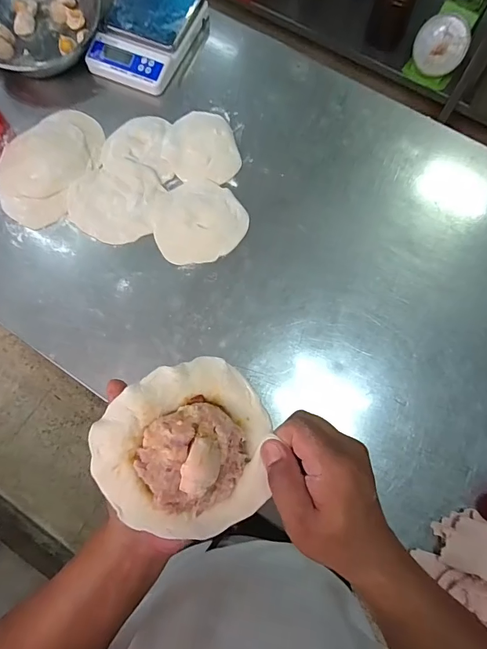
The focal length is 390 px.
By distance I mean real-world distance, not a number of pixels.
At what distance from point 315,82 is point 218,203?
0.31m

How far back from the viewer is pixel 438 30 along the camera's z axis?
57.33 inches

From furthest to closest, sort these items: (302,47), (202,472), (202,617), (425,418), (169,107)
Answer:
(302,47) > (169,107) > (425,418) > (202,617) > (202,472)

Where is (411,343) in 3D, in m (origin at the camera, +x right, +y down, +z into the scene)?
(0.255, 0.030, 0.584)

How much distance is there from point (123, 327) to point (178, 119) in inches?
15.24

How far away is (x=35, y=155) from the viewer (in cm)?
67.5

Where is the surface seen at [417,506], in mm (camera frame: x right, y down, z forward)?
(238, 249, 518)

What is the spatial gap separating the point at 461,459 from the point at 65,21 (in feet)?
3.38

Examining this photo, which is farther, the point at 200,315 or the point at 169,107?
the point at 169,107

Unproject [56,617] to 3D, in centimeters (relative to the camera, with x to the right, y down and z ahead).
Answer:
(-14.5, 22.7, 29.5)

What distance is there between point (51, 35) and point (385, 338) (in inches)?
33.32

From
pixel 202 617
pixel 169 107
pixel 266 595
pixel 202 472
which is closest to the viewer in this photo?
pixel 202 472

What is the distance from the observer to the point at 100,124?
703 mm

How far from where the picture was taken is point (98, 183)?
66.5cm

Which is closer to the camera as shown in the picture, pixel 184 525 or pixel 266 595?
pixel 184 525

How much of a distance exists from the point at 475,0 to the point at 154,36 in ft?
4.36

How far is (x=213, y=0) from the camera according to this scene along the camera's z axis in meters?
1.80

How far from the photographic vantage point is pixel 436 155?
26.48 inches

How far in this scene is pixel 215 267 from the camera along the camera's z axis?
629 millimetres

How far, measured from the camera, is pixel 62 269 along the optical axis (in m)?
0.64

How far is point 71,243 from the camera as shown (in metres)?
0.65

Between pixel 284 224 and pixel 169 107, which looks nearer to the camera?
pixel 284 224

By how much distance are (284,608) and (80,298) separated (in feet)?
1.67
